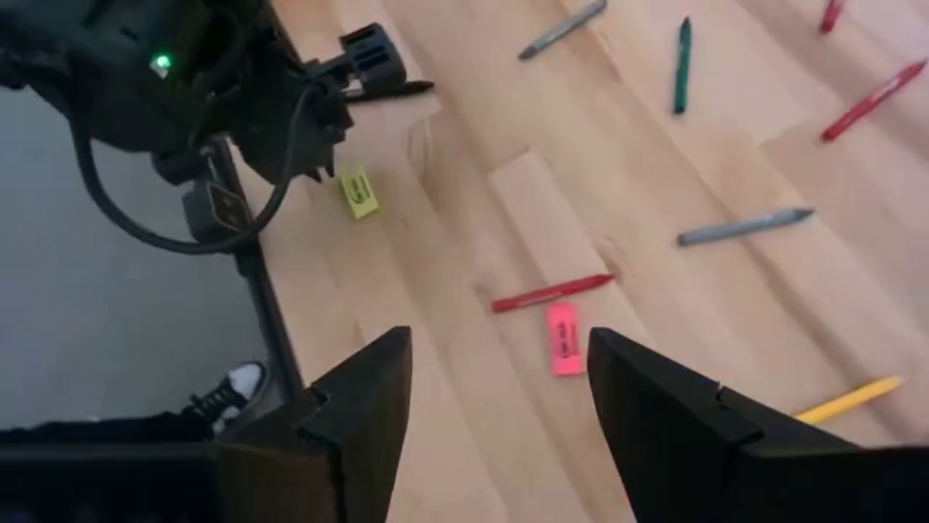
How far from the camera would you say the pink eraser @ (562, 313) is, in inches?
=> ~12.9 inches.
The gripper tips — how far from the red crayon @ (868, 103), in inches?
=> ~14.7 inches.
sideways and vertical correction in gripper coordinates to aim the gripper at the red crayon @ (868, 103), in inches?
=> Right 10.8 inches / up 1.8 inches.
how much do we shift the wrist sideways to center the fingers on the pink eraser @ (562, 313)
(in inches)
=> Right 2.4 inches.
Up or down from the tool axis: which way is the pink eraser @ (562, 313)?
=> Down.
